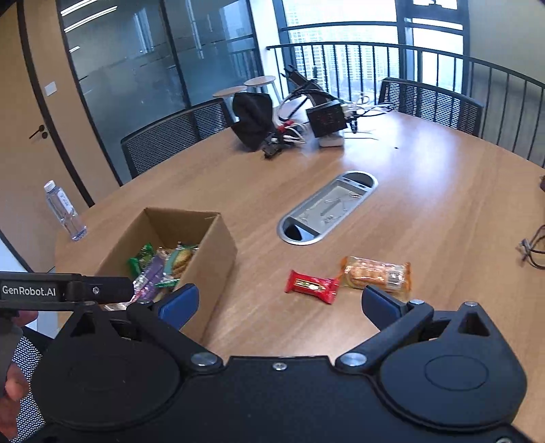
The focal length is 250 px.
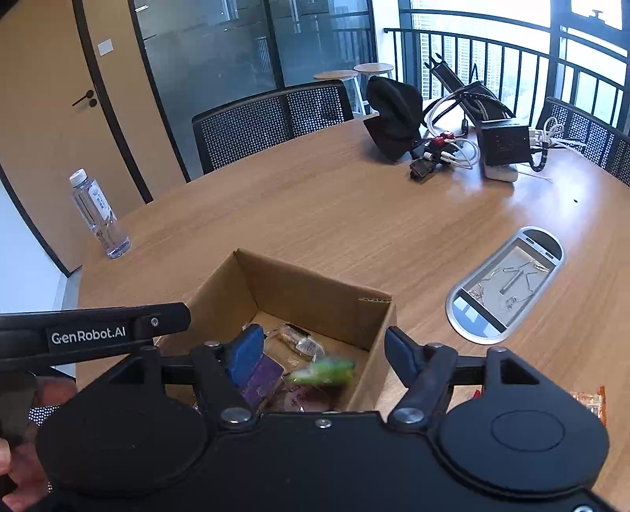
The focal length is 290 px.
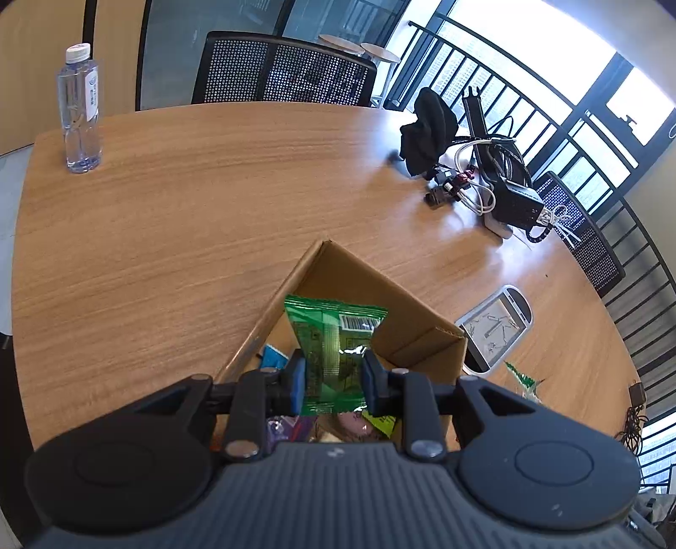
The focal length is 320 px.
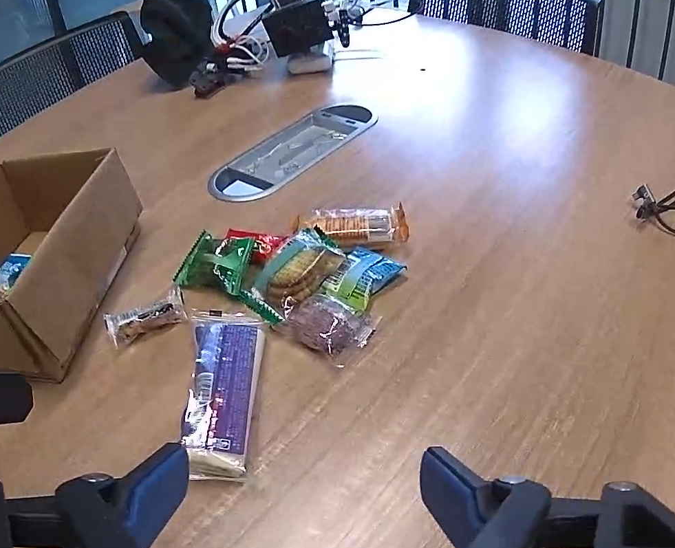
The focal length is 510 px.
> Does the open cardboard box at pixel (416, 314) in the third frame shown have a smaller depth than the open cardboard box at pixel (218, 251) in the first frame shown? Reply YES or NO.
YES
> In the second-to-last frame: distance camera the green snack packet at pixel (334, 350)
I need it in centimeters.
14.6
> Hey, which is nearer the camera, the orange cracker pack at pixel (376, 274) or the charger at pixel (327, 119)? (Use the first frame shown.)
orange cracker pack
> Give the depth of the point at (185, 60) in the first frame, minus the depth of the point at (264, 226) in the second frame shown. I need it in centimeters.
126.0
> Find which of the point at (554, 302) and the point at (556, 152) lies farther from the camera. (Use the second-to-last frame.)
point at (556, 152)
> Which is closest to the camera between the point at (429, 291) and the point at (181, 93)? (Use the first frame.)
point at (429, 291)
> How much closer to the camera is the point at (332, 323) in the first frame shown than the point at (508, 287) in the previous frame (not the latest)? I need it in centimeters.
20.4
